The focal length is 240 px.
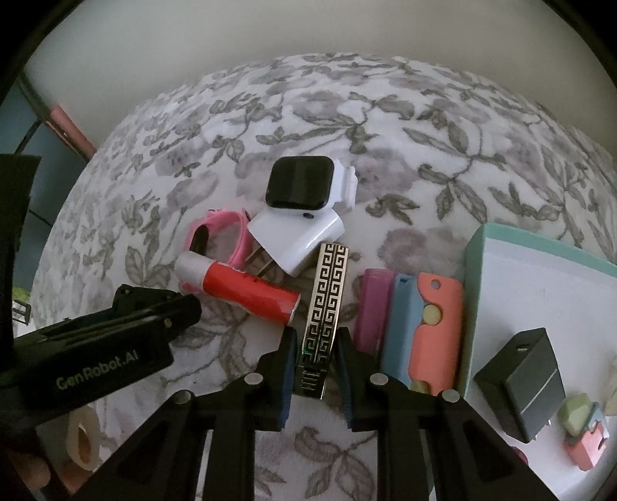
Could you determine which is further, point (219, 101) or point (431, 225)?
point (219, 101)

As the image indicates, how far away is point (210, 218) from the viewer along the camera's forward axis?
153 mm

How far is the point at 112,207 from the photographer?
0.232 m

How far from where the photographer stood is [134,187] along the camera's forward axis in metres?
0.229

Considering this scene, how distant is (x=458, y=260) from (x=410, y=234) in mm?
35

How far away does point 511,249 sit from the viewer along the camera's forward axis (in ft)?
0.352

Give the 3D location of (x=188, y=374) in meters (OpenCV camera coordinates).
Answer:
(-0.084, 0.070, 0.134)

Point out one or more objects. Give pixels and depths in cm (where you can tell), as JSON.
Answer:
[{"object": "red glue stick", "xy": [246, 289], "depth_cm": 11.6}, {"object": "white tray", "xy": [540, 278]}, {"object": "white charger", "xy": [297, 239], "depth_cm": 12.2}, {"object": "pink band", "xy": [219, 239]}, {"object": "white watch", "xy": [304, 185], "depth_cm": 11.4}]

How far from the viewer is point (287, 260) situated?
4.81 inches

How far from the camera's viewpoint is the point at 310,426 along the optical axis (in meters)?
0.111

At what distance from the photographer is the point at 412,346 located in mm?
97

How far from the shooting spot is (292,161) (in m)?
0.117

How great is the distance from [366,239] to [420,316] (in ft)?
0.198

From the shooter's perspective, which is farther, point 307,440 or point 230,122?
point 230,122

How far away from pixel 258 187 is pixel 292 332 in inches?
4.73

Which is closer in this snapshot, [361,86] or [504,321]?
[504,321]

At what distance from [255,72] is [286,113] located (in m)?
0.199

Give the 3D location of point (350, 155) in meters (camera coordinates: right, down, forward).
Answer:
(0.029, -0.090, 0.167)
